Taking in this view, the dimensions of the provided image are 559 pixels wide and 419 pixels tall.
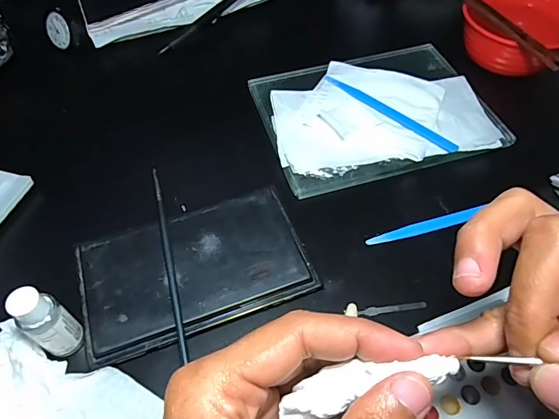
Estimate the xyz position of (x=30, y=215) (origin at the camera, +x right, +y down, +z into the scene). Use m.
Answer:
(-0.204, 0.005, 0.349)

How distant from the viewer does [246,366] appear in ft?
0.482

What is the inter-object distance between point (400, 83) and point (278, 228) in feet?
0.620

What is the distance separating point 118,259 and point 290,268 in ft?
0.388

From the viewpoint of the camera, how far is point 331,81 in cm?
40.1

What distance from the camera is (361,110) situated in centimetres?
37.4

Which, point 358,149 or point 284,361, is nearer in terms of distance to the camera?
point 284,361

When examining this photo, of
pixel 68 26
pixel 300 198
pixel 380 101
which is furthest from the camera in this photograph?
pixel 68 26

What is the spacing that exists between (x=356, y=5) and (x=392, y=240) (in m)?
0.404

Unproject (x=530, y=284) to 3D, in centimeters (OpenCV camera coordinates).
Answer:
(8.6, 2.6, 14.7)

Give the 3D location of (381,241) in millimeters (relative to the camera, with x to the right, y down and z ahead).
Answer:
(75, 24, 313)

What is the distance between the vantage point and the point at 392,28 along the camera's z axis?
0.577 meters

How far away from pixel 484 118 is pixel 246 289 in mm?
258

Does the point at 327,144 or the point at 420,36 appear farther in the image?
the point at 420,36

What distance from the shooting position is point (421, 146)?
1.168 feet

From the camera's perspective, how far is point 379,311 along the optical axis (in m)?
0.283

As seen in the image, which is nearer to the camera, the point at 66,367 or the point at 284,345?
the point at 284,345

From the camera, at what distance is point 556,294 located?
0.144 meters

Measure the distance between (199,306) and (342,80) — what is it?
0.813 ft

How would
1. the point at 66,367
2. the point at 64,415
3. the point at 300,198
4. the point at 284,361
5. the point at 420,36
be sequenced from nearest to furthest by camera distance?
1. the point at 284,361
2. the point at 64,415
3. the point at 66,367
4. the point at 300,198
5. the point at 420,36

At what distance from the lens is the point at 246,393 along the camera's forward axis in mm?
146

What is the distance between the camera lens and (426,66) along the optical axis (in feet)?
1.414
